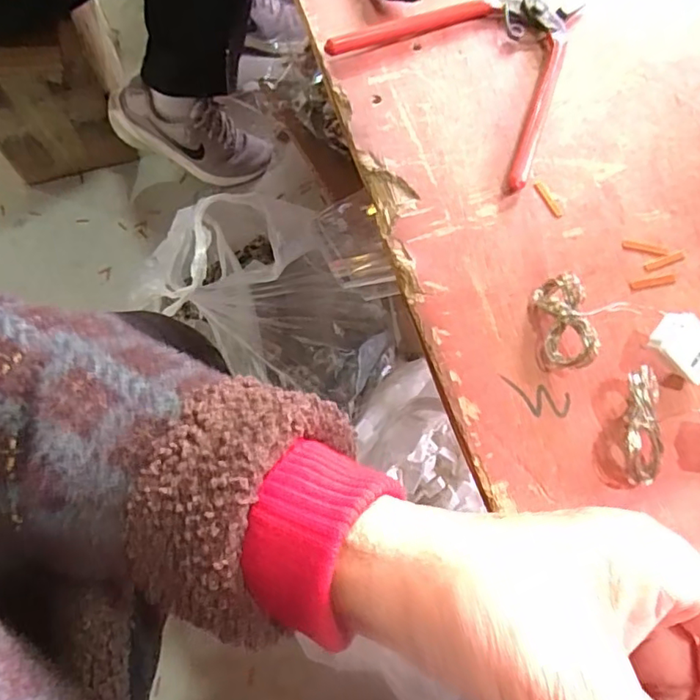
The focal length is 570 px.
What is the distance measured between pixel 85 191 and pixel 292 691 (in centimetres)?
84.2

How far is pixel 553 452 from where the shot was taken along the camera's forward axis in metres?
0.236

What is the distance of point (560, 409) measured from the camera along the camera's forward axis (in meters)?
0.242

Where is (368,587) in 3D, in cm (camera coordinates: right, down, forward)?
(0.5, 6.6, 15.7)

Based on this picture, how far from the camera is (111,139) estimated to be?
98.0 centimetres

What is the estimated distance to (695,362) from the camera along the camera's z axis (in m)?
0.233

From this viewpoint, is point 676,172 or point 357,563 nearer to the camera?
point 357,563

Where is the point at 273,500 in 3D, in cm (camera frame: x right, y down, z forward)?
(-2.3, 4.7, 17.6)

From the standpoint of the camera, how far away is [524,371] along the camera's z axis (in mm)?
249

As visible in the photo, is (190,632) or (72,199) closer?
(190,632)

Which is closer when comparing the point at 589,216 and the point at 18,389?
the point at 18,389

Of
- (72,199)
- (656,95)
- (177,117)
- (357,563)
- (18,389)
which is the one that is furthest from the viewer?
(72,199)

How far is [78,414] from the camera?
0.205 m

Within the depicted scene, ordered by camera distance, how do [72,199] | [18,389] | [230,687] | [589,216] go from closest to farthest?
[18,389] < [589,216] < [230,687] < [72,199]

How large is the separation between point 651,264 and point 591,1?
0.189m

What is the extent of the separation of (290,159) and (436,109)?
704 millimetres

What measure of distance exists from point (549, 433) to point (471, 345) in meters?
0.050

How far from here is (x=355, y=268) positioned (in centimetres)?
55.9

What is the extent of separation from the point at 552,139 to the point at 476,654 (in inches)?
10.10

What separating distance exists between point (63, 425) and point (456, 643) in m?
0.150

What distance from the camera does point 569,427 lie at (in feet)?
0.785

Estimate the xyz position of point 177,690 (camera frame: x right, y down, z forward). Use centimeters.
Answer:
(-19.8, 39.3, 65.8)

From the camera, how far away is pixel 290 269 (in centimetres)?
71.6
